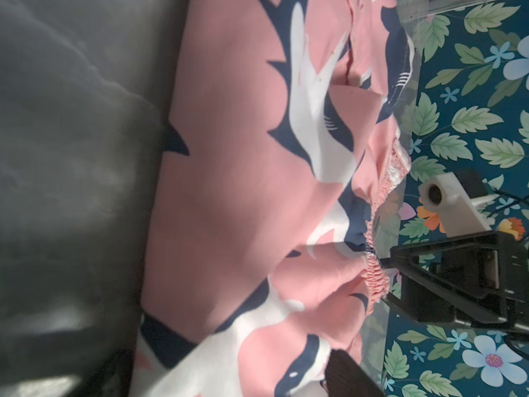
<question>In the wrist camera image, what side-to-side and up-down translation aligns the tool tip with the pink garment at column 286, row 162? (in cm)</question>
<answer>1.9 cm right, 5.8 cm up</answer>
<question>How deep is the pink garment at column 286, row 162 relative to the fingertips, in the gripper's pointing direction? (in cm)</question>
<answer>2.9 cm</answer>
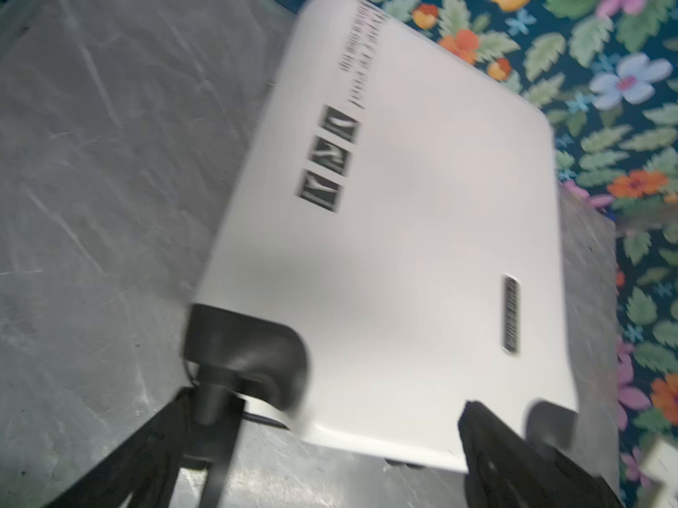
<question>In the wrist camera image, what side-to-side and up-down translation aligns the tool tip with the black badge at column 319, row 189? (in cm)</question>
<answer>0.3 cm left, 4.3 cm up</answer>
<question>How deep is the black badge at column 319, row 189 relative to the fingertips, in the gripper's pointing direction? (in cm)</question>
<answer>11.8 cm</answer>
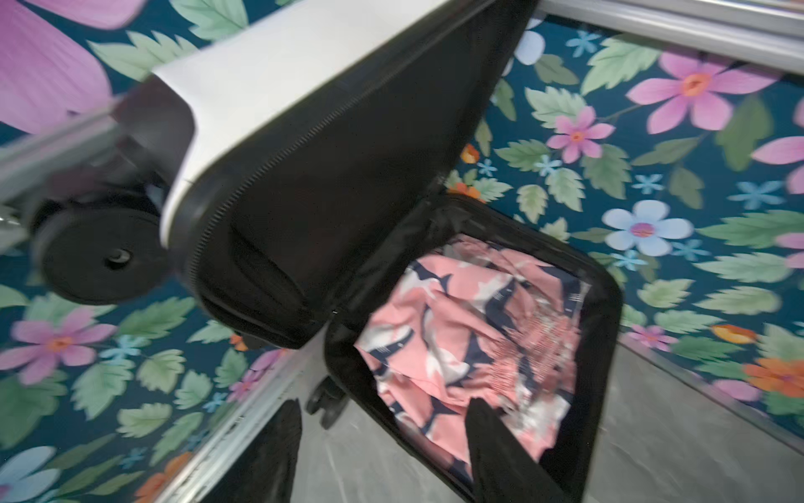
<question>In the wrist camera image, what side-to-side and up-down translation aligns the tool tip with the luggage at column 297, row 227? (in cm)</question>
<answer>7.2 cm left, 0.3 cm up</answer>
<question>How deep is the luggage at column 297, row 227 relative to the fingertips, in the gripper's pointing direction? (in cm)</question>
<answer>15.4 cm</answer>
